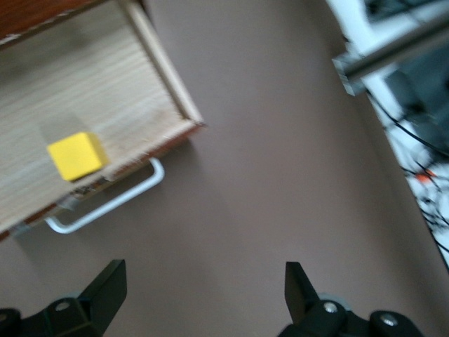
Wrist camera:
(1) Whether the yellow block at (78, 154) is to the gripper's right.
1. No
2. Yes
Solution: 1
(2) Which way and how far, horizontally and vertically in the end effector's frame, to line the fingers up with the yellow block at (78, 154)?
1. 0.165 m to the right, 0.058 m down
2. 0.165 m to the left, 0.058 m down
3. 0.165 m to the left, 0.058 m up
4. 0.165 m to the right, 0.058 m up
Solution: 3
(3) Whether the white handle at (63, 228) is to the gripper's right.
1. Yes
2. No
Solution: 2
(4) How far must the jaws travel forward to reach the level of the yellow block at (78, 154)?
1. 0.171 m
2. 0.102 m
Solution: 1
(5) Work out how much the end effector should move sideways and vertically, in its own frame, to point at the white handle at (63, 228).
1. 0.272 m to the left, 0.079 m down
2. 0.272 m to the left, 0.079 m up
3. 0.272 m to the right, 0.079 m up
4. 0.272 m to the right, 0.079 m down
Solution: 1
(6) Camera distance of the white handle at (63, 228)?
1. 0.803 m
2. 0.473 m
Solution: 2
